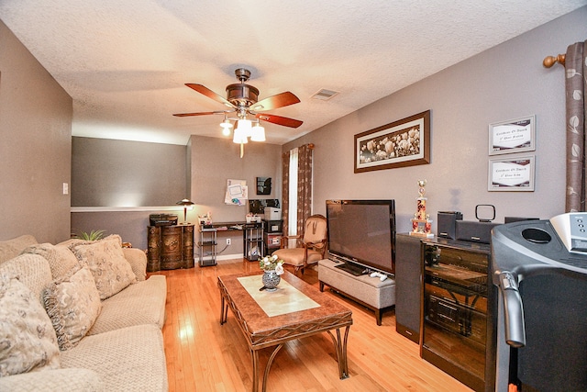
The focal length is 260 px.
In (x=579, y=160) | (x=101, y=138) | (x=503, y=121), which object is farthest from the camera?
(x=101, y=138)

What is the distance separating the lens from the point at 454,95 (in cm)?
240

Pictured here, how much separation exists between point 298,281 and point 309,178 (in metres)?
2.47

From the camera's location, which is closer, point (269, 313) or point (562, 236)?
point (562, 236)

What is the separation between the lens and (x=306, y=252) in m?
3.90

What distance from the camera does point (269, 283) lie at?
2.31 m

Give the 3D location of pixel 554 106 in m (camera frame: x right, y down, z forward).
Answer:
(1.79, -0.62, 1.78)

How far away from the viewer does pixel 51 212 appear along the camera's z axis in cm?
265

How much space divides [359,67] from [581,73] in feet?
4.94

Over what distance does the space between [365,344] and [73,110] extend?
4.78m

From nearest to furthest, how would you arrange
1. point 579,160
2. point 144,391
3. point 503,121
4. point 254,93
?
1. point 144,391
2. point 579,160
3. point 503,121
4. point 254,93

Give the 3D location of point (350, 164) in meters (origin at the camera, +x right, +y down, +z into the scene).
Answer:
(0.85, -0.46, 3.82)

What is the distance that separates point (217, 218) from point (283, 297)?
3.58m

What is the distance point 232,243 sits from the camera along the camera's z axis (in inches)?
215

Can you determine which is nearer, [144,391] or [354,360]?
[144,391]

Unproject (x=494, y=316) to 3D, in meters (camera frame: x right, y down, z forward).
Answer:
(1.25, 0.75, 1.61)

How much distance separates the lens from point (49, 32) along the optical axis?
6.37ft

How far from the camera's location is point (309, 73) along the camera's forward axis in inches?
102

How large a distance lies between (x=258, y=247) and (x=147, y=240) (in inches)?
83.4

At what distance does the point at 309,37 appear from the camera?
1.98 meters

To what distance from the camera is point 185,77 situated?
2629mm

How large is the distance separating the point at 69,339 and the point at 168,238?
3.30 meters

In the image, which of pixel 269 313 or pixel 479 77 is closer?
pixel 269 313
